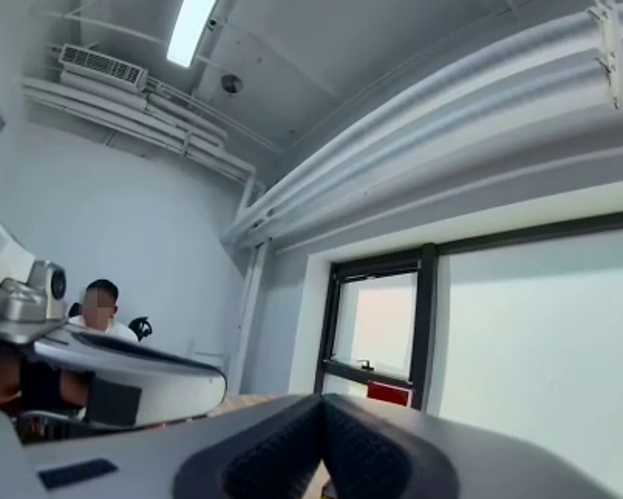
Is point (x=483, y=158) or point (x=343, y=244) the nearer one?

point (x=483, y=158)

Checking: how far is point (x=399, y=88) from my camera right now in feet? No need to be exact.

5

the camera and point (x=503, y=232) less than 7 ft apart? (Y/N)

Y

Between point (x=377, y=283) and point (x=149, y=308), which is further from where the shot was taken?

point (x=149, y=308)

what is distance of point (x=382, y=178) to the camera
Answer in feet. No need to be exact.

4

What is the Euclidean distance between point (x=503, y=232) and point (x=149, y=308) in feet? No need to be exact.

10

